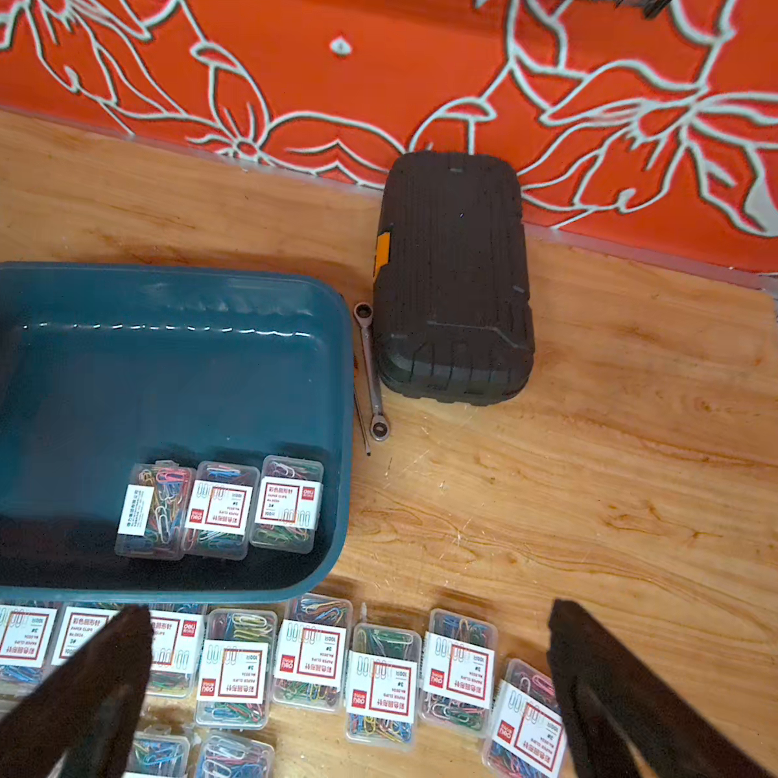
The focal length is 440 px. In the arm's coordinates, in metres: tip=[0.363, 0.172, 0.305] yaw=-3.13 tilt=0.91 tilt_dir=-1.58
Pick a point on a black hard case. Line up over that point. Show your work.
Black hard case: pixel (453, 283)
Spot straight below the gripper: (347, 610)
Offset right in the image ≈ 0.095 m
Offset up in the image ≈ 0.253 m
Image right, in the arm's axes = (cos(yaw), sin(yaw)) = (cos(-3.13), sin(-3.13)) = (-1.000, -0.012)
Image up, in the arm's axes = (-sin(yaw), cos(yaw)) = (0.012, -1.000)
Move = offset right · image right + offset up · image up = 0.095 · (-1.000, -0.012) + 0.253 · (0.012, -1.000) = (-0.092, -0.254) m
New position = tip + move = (0.363, 0.172) + (-0.092, -0.254) = (0.271, -0.082) m
Distance to move = √((-0.092)² + (-0.254)²) = 0.270 m
Lined up to begin with (within 0.02 m)? 0.270 ≥ 0.02, so no
